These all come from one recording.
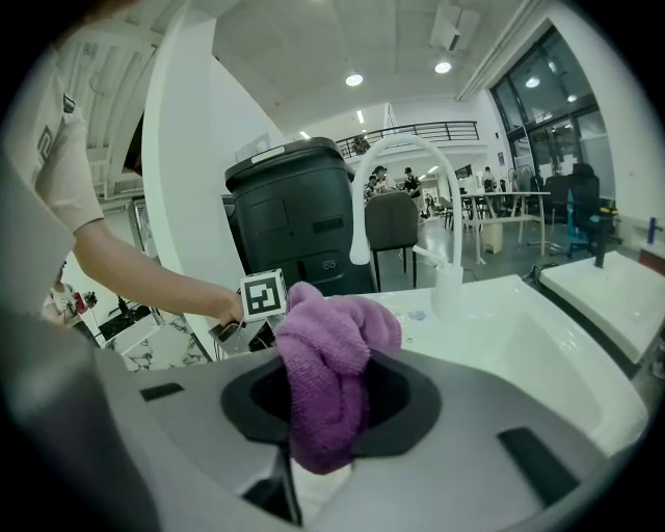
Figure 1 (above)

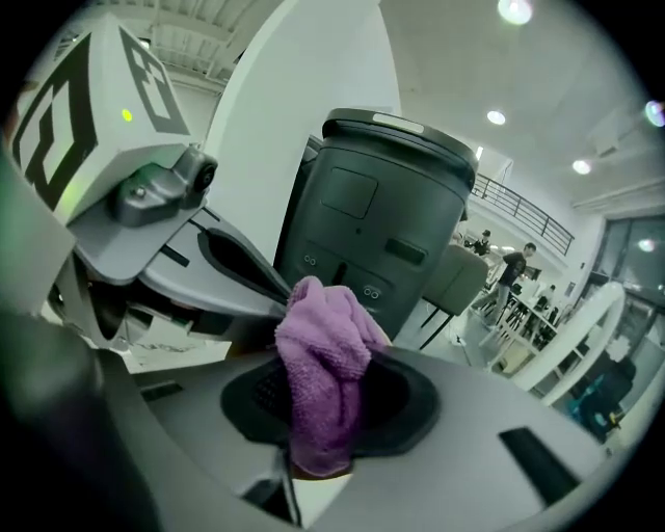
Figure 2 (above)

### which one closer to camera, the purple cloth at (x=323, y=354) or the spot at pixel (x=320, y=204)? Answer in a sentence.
For the purple cloth at (x=323, y=354) versus the spot at pixel (x=320, y=204), closer to the camera is the purple cloth at (x=323, y=354).

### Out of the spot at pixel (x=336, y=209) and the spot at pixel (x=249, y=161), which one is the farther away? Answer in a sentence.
Comparing the spot at pixel (x=336, y=209) with the spot at pixel (x=249, y=161), the object at greater depth is the spot at pixel (x=336, y=209).

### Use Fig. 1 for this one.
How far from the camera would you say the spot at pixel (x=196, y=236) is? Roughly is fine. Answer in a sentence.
The spot at pixel (x=196, y=236) appears at a camera distance of 412 millimetres.

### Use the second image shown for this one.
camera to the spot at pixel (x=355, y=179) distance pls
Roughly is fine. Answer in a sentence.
The distance from the camera to the spot at pixel (x=355, y=179) comes out to 406 millimetres.

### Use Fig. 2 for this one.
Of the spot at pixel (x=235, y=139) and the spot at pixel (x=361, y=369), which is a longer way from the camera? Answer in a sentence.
When the spot at pixel (x=235, y=139) and the spot at pixel (x=361, y=369) are compared by camera distance, the farther is the spot at pixel (x=235, y=139).

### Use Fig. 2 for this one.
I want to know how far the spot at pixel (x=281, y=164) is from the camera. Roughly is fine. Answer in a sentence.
Looking through the camera, the spot at pixel (x=281, y=164) is about 374 millimetres away.

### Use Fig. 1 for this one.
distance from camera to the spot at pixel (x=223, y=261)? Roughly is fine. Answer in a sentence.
The camera depth at the spot at pixel (x=223, y=261) is 509 millimetres.

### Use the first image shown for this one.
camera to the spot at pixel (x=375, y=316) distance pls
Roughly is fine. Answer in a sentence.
Relative to the camera, the spot at pixel (x=375, y=316) sits at a depth of 105 millimetres.

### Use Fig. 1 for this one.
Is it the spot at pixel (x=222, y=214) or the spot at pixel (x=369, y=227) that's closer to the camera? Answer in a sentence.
Comparing how far the spot at pixel (x=222, y=214) and the spot at pixel (x=369, y=227) are from the camera, the nearer is the spot at pixel (x=222, y=214).

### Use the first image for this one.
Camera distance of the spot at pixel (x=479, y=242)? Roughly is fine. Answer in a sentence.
From where the picture was taken, the spot at pixel (x=479, y=242) is about 1281 millimetres away.

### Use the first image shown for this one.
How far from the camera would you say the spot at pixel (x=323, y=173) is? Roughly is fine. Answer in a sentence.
The camera depth at the spot at pixel (x=323, y=173) is 534 millimetres.

